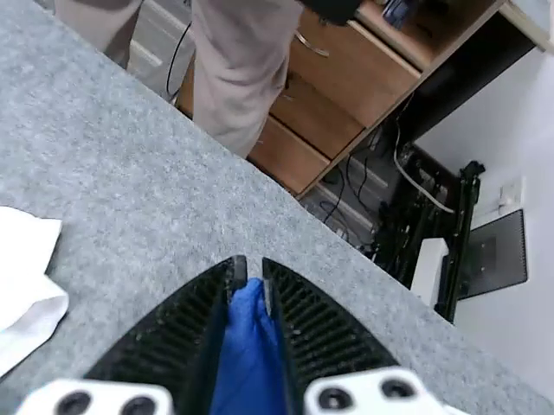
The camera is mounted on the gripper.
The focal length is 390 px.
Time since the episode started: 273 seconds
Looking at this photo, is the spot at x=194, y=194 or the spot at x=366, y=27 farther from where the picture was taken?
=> The spot at x=366, y=27
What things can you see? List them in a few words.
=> Blue cloth, white cloth, grey table, wooden drawers, person's legs, cables, black gripper fingers.
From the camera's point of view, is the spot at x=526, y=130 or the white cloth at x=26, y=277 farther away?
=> The spot at x=526, y=130
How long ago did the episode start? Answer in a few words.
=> 273 seconds ago
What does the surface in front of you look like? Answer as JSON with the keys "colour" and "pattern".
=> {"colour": "grey", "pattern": "speckled"}
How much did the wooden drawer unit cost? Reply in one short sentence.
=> I can't tell its price from the photo.
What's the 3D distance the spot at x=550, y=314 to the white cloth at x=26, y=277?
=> 32.6 inches
